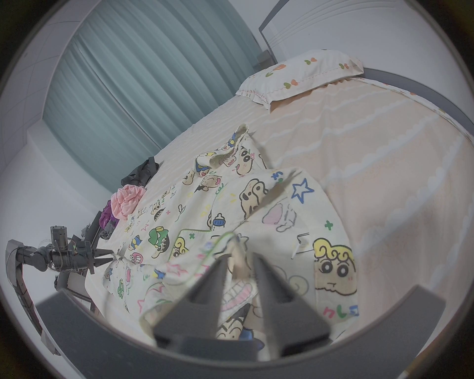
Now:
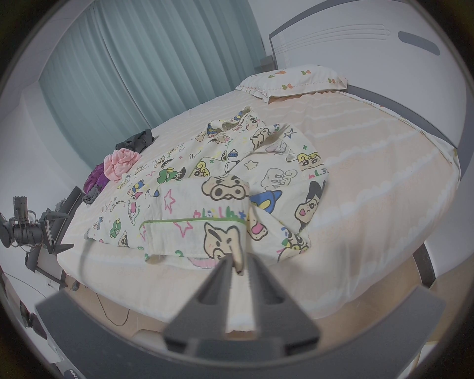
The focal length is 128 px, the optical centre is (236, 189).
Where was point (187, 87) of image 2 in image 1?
[187, 101]
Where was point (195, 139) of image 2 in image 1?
[183, 183]
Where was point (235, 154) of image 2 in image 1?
[222, 221]
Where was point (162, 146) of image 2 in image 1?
[162, 180]
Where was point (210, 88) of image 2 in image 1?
[211, 98]
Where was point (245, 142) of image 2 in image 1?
[233, 202]
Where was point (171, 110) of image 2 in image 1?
[176, 127]
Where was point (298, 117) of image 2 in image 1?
[313, 134]
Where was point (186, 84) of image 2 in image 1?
[186, 99]
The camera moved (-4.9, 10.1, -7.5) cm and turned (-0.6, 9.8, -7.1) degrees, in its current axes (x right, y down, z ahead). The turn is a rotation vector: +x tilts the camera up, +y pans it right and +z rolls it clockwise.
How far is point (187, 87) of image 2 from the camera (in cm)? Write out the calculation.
Same point in image 1: (187, 101)
Lens distortion: too large to triangulate
Depth by eye: about 116.1 cm
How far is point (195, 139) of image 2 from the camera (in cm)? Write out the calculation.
Same point in image 1: (183, 183)
Lens distortion: small
With the camera's turn undone = (183, 183) rotated by (0.6, -9.8, 7.1) degrees = (157, 172)
Disparity in x = 157 - 195 = -38 px
Pixels from centre = 157 - 236 = -79 px
Depth = (focal length * move right - pixels from centre * move ahead) / disparity = (128 * (-4.9) - (-79) * (-7.5)) / (-38) = (-627.2 - 592.5) / (-38) = -1219.7 / (-38) = 32.1 cm
